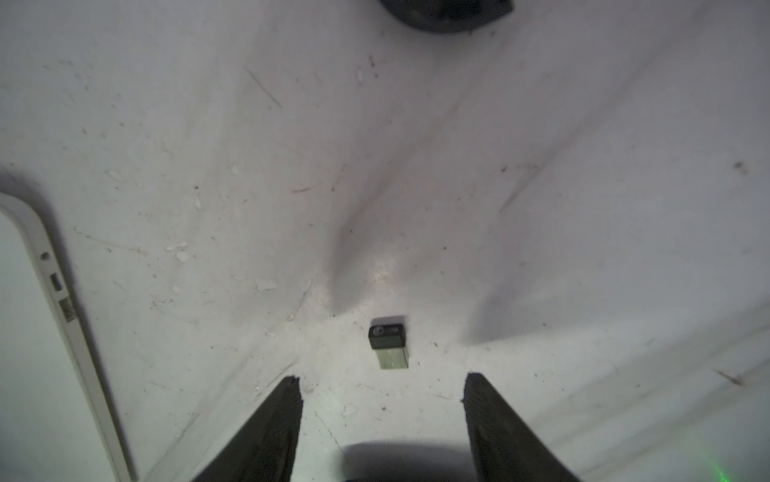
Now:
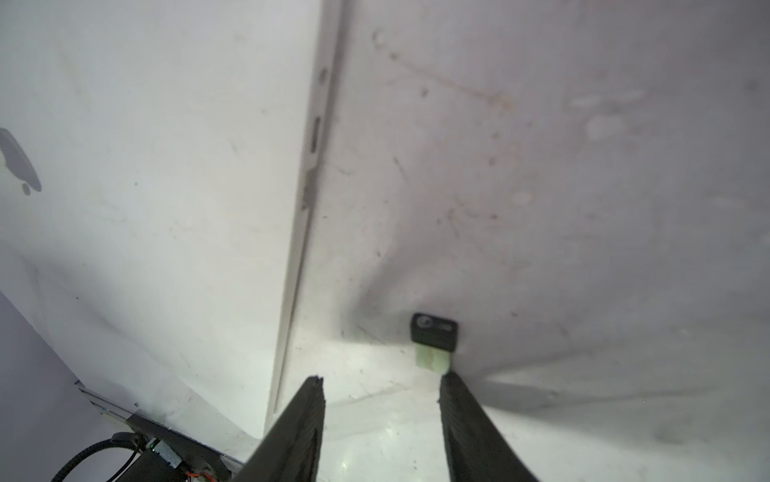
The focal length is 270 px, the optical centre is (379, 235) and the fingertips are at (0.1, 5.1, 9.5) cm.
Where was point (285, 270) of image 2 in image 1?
[75, 372]
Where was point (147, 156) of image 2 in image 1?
out of view
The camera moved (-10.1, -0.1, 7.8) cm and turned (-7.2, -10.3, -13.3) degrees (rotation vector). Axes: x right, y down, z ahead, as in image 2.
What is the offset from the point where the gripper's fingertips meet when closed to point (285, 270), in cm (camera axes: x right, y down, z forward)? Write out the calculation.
Match in image 1: (75, 372)
Lens distortion: small
With the camera's turn undone = (75, 372) rotated by (7.2, 10.3, 13.3) degrees = (161, 261)
Parallax in x = 161 − 285 = -124 px
Pixels from centre = 161 − 379 = -218 px
Depth = (focal length × move right − pixels from centre × move ahead) ÷ parallax = (270 × (-10.1) − (-218) × 7.8) ÷ (-124) = (-2727 − (-1700.4)) ÷ (-124) = -1026.6 ÷ (-124) = 8.3 cm
Right of the camera = (x − centre x) × depth ÷ focal length = (285 − 379) × 8.3 ÷ 270 = -2.9 cm
Down from the camera = (y − centre y) × depth ÷ focal length = (270 − 235) × 8.3 ÷ 270 = 1.1 cm
Offset = (right, down, depth) − fingertips = (-2.9, 1.1, 8.3) − (0.1, 5.1, 9.5) = (-3.0, -4.0, -1.2) cm
Between the fingers? no
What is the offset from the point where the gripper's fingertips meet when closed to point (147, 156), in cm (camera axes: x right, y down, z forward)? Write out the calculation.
Match in image 1: out of view, so can't triangulate
Depth ≈ 8.5 cm
Right of the camera ≈ -7.3 cm
Down from the camera ≈ -2.3 cm
Offset = (right, down, depth) − fingertips = (-7.3, -2.3, 8.5) − (0.1, 5.1, 9.5) = (-7.4, -7.4, -1.0) cm
Between the fingers? no
